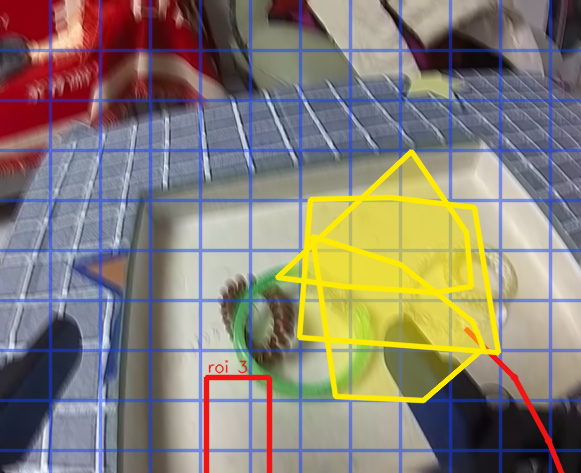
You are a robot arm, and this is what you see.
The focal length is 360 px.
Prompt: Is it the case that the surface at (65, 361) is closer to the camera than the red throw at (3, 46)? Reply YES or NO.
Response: YES

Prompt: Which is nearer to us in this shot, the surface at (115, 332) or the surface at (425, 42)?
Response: It's the surface at (115, 332).

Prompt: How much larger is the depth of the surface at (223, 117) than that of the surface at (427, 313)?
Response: Just about 16.6 cm.

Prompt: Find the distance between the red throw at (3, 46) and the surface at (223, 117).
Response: About 118.4 cm, straight-line.

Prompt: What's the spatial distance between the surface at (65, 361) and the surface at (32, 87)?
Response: Just about 104.5 cm.

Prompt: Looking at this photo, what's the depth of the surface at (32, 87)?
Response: 76.7 cm or so.

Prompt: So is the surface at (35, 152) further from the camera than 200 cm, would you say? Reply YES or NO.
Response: NO

